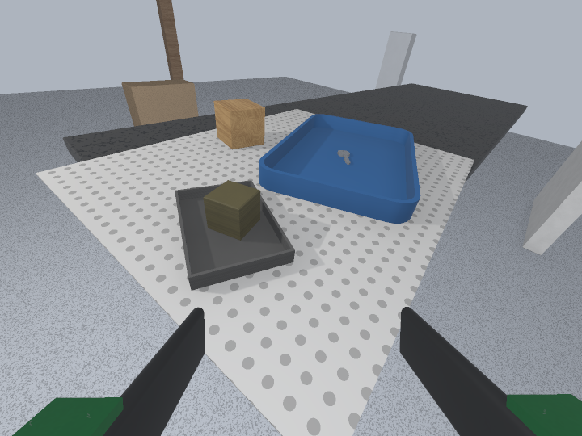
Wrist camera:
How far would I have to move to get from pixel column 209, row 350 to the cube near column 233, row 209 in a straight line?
10.9 centimeters

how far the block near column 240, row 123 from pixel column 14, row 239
149.1 centimeters

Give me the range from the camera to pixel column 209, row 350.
15.9 centimeters

